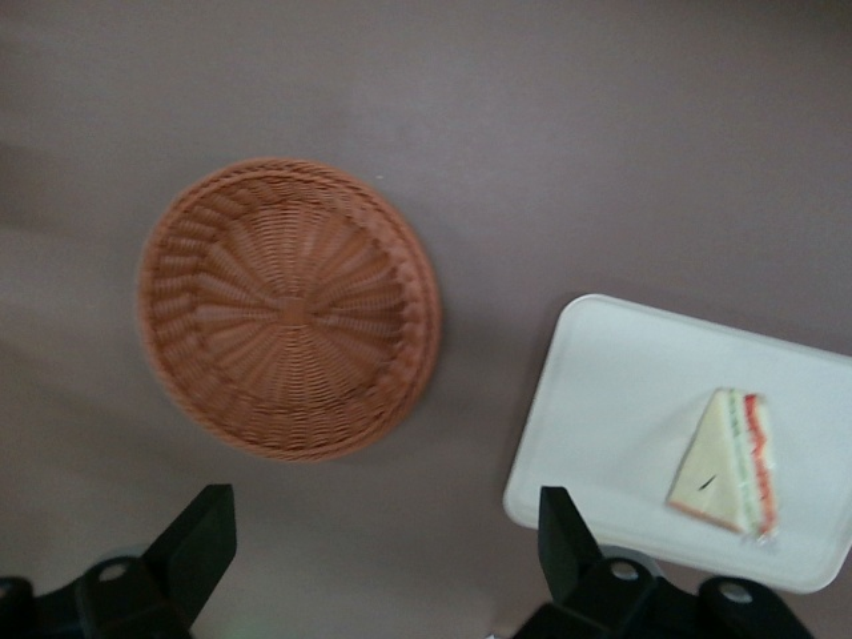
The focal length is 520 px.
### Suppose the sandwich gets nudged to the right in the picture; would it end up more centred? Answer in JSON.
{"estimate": "no"}

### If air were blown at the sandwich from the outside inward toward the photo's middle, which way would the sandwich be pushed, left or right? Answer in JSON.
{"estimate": "left"}

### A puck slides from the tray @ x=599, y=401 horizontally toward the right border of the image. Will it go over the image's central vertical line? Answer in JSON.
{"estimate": "no"}

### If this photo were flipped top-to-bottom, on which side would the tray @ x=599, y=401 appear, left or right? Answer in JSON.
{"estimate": "right"}

